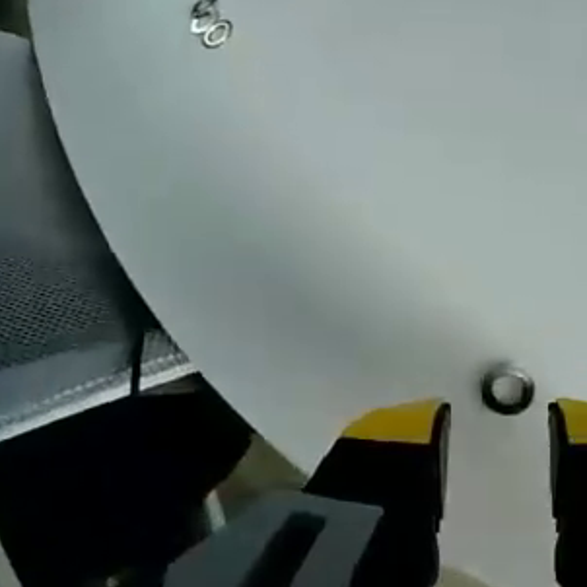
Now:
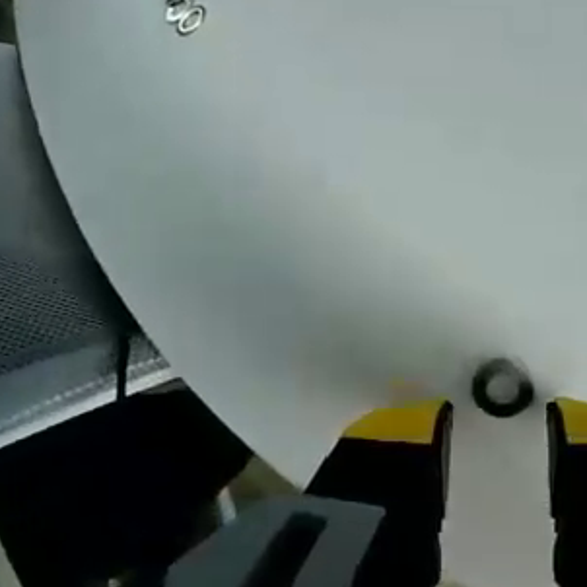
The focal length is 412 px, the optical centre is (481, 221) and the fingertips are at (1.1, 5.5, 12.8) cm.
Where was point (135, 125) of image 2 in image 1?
[158, 132]
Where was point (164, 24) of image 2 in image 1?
[189, 35]
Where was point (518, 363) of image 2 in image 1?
[520, 366]
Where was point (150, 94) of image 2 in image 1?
[175, 103]
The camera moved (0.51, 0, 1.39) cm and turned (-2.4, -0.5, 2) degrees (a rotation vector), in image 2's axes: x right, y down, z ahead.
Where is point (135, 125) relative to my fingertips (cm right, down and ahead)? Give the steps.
In image 1: (158, 132)
Lens distortion: too large to triangulate
Estimated depth ≈ 14.3 cm
Right of the camera ≈ -16.9 cm
Down from the camera ≈ -4.7 cm
From the fingertips = (right, down, depth) - fingertips = (-16.9, -4.7, 14.3) - (1.1, 5.5, 12.8) = (-18.0, -10.2, 1.5) cm
Between the fingers? no
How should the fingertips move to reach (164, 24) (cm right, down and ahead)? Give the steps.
In image 1: (189, 35)
Lens distortion: too large to triangulate
Estimated depth ≈ 15.6 cm
Right of the camera ≈ -17.5 cm
Down from the camera ≈ -10.9 cm
From the fingertips = (right, down, depth) - fingertips = (-17.5, -10.9, 15.6) - (1.1, 5.5, 12.8) = (-18.6, -16.4, 2.8) cm
Between the fingers? no
